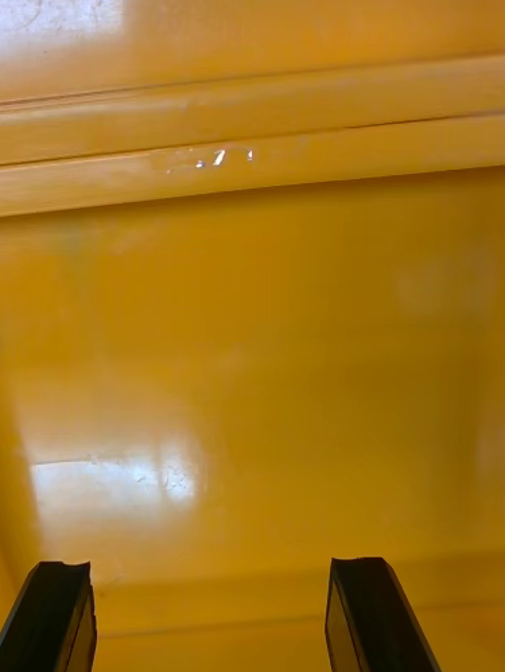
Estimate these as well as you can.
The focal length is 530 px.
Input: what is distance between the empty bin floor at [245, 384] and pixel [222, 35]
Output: 15.3 cm
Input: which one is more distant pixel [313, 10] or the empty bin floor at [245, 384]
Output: The empty bin floor at [245, 384]
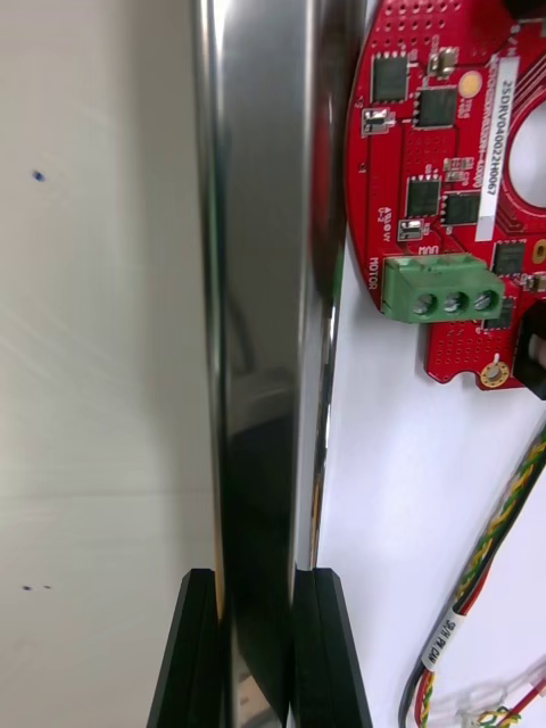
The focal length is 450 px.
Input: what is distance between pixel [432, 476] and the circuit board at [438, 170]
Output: 8.9 cm
